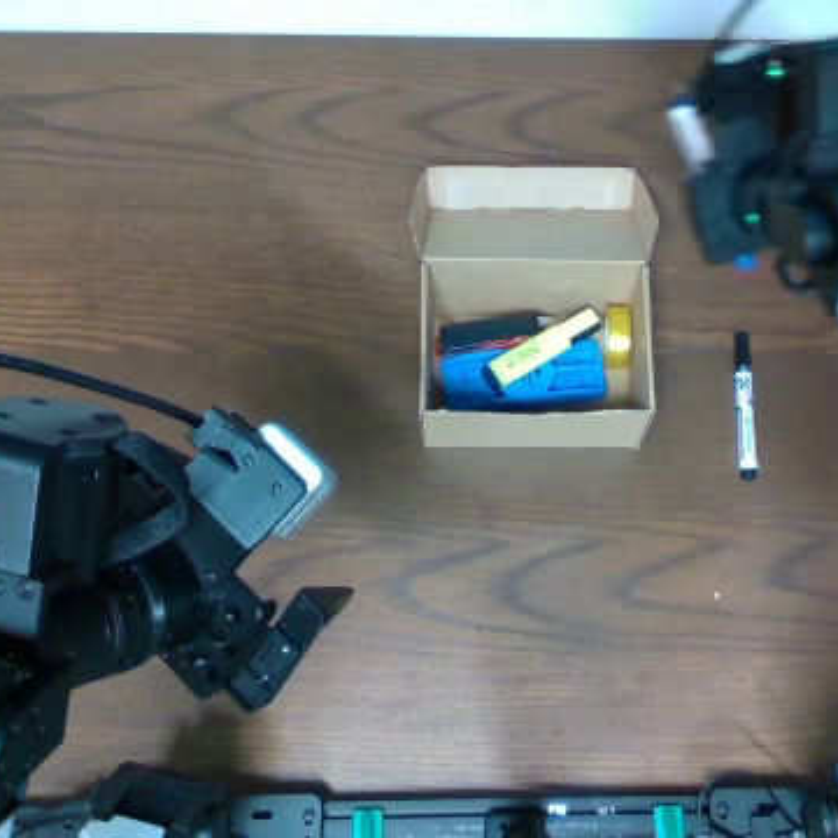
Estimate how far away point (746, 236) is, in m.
0.73
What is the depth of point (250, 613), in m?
0.50
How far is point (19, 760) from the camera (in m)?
0.38
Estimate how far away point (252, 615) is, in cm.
49.7
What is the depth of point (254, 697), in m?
0.53
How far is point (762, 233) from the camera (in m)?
0.69
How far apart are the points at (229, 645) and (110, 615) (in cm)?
6.9
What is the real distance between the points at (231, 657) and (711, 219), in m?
0.43
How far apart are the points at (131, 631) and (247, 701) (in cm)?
9.1
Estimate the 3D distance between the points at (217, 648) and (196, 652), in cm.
1.4
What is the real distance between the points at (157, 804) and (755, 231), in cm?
53.5
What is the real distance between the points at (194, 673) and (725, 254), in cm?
44.4
